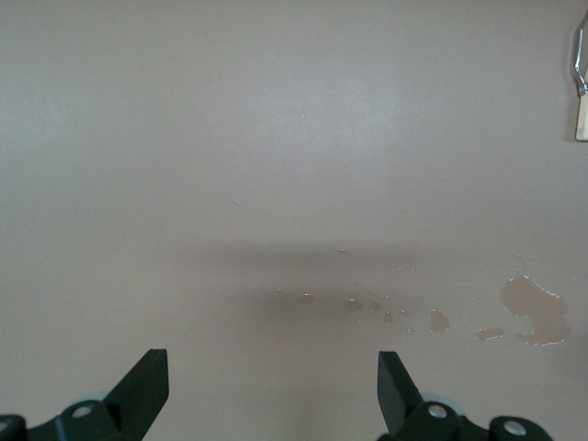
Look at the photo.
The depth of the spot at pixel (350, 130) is 52 centimetres.
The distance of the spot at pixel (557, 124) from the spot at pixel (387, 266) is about 31 centimetres.
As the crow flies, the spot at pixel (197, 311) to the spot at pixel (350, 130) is 37 centimetres.
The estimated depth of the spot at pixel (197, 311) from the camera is 58 centimetres.
